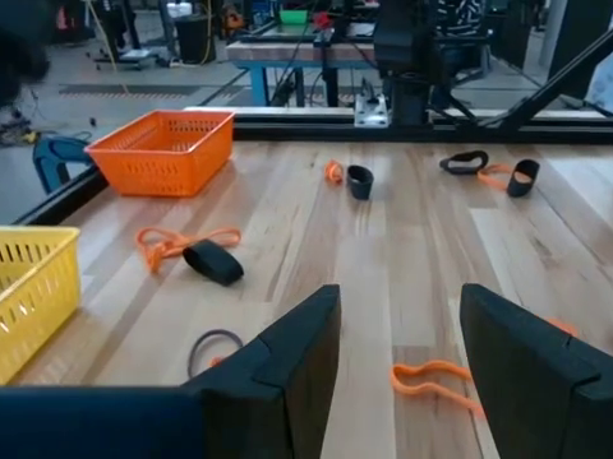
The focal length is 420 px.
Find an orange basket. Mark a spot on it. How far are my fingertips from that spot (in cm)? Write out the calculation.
Where the fingertips would meet: at (406, 305), depth: about 11.0 cm
Orange basket: at (158, 158), depth: about 42.2 cm
Forward = object depth - fingertip depth = 42.2 - 11.0 = 31.2 cm
Right of the fingertips: about -22.4 cm
Down from the fingertips: about -9.5 cm
Total distance = sqrt(forward^2 + right^2 + down^2) = sqrt(31.2^2 + (-22.4)^2 + (-9.5)^2) = 39.6 cm
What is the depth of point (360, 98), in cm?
72.0
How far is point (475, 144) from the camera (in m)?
0.601
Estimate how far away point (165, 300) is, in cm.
30.7
